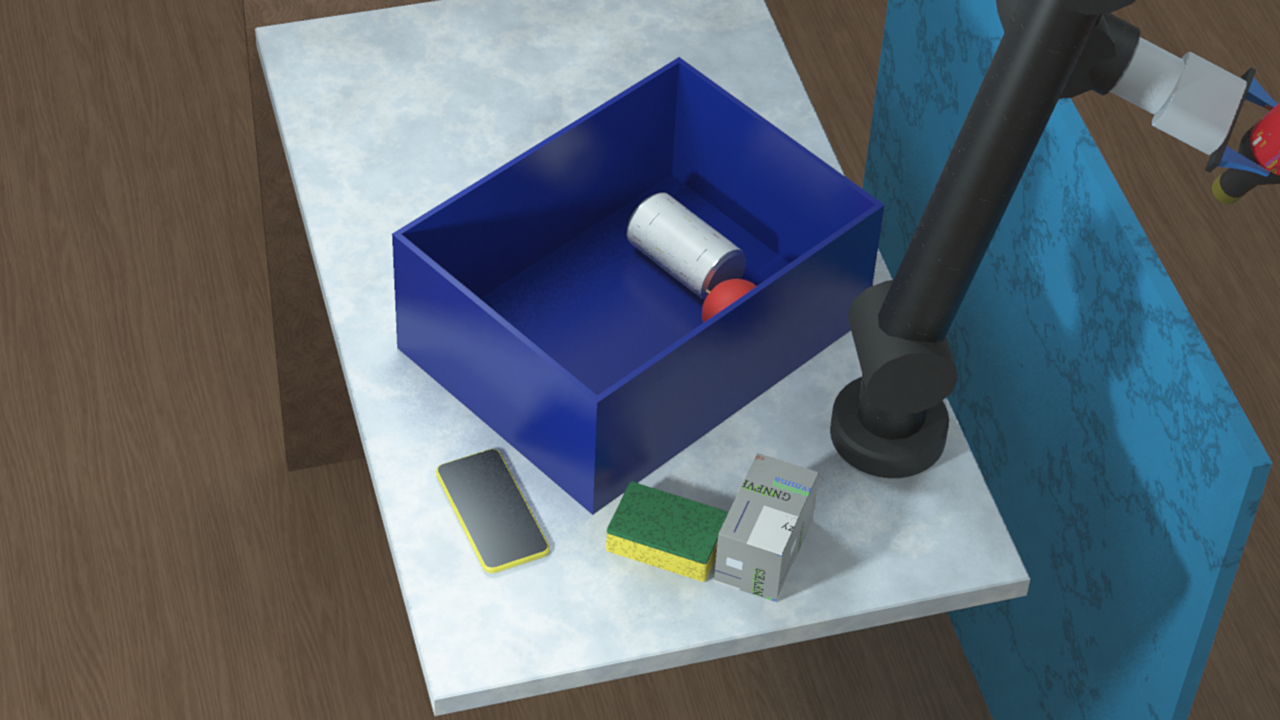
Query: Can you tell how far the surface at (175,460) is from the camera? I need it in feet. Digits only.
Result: 12.3
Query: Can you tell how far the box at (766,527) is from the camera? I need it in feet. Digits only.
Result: 8.4
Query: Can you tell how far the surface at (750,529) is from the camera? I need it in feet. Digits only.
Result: 8.4
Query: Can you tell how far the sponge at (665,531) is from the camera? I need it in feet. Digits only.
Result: 8.6
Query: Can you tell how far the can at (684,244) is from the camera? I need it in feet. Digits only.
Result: 9.3
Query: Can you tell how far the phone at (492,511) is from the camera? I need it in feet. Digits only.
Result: 8.7
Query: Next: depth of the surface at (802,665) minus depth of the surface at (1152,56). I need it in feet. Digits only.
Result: 3.5
